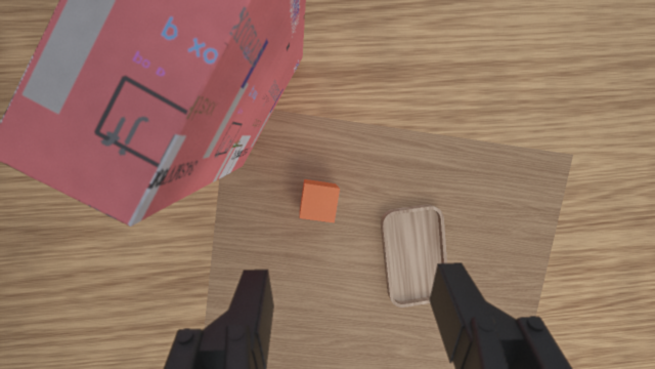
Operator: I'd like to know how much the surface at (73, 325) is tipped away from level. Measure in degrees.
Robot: 0 deg
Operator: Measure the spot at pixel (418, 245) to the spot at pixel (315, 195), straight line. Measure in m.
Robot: 0.132 meters
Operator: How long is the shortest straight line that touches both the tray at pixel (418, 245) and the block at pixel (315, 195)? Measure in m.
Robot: 0.054 meters
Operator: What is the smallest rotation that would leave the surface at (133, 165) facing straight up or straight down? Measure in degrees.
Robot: 0 deg
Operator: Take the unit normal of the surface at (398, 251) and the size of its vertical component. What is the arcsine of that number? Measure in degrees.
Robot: 90 deg
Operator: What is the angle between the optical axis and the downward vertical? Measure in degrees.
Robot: 9 deg
